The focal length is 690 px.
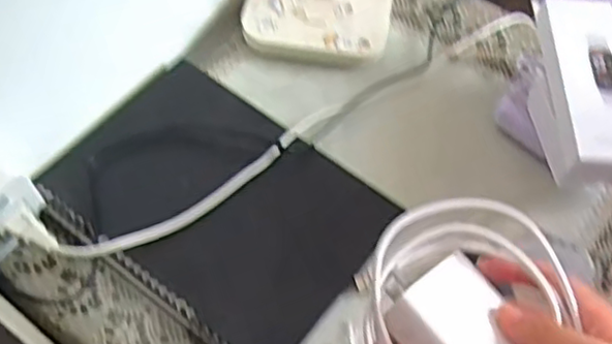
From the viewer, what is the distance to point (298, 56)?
640 mm

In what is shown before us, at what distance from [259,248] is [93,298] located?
0.13 meters

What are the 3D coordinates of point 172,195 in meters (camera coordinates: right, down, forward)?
(-0.108, 0.019, 0.568)

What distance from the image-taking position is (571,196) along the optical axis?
1.921ft

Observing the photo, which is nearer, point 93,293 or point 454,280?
point 454,280

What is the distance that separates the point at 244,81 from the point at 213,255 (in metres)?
0.18

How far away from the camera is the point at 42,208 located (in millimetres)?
559

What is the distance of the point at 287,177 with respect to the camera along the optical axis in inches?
22.58

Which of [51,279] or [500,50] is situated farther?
[500,50]

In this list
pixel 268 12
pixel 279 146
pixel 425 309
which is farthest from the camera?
pixel 268 12

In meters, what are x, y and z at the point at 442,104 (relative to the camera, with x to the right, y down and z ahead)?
(0.126, -0.062, 0.629)

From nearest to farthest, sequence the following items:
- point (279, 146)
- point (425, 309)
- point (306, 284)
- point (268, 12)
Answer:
point (425, 309)
point (306, 284)
point (279, 146)
point (268, 12)

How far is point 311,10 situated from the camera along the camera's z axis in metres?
0.66

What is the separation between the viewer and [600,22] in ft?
1.85

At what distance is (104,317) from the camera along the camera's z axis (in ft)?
1.75

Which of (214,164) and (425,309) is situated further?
(214,164)

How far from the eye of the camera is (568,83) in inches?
20.79

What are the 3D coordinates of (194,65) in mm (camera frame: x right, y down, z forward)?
(-103, -99, 649)

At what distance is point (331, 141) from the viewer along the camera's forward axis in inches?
24.01

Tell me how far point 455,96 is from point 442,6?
0.381 ft

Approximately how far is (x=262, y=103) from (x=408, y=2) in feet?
0.65

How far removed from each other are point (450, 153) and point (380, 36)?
140mm

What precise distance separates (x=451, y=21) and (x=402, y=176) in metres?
0.19
